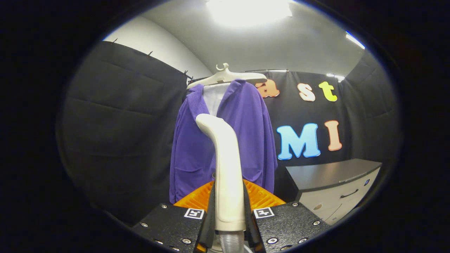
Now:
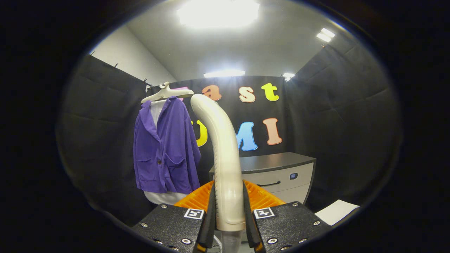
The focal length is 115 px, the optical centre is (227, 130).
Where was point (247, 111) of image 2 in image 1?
[309, 111]
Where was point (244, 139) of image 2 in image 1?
[307, 143]
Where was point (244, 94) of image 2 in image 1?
[304, 91]
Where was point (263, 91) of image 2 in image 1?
[321, 89]
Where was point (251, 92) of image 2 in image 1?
[310, 90]
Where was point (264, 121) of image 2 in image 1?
[326, 124]
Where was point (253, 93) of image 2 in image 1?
[312, 91]
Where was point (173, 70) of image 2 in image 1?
[213, 66]
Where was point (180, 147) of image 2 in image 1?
[256, 153]
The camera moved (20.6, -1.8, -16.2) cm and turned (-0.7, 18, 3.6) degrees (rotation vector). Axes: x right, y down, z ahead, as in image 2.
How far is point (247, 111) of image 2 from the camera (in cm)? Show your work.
Match in image 1: (309, 111)
Lens distortion: too large to triangulate
Depth by eye ≈ 109.8 cm
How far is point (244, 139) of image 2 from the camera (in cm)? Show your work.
Match in image 1: (307, 143)
Lens distortion: too large to triangulate
Depth by eye ≈ 103.7 cm
